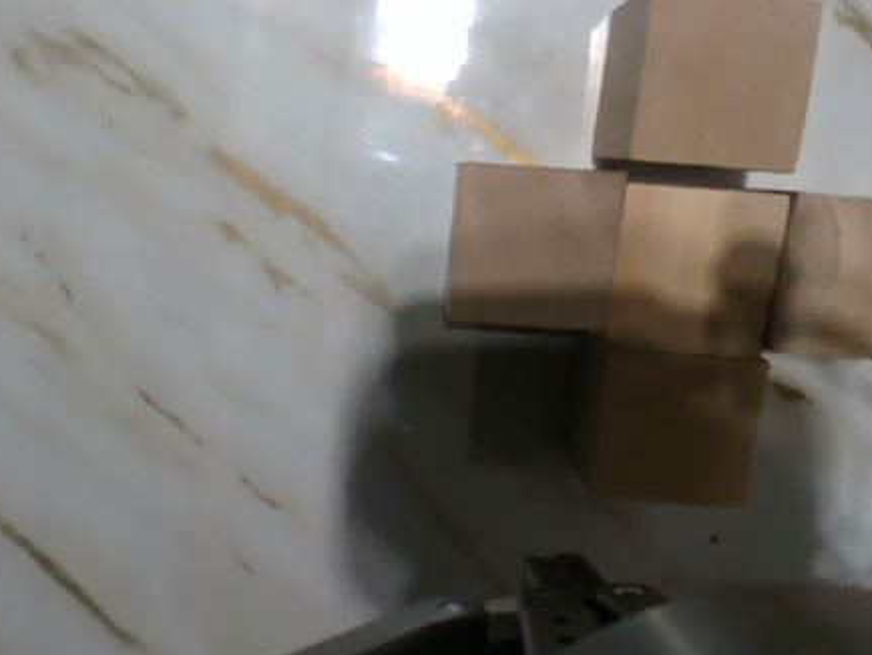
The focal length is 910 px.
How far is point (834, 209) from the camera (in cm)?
32.3
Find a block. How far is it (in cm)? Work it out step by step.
Position in the image: (866, 248)
Opposite edges: (854, 355), (870, 199)
Apparent size = sqrt((870 - 854)^2 + (355 - 199)^2) = 157 px
Actual size: about 5.6 cm
Distance = focal length * actual size / apparent size = 910 * 5.6 / 157 = 32.5 cm
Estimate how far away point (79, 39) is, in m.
0.370
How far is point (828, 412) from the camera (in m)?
0.401
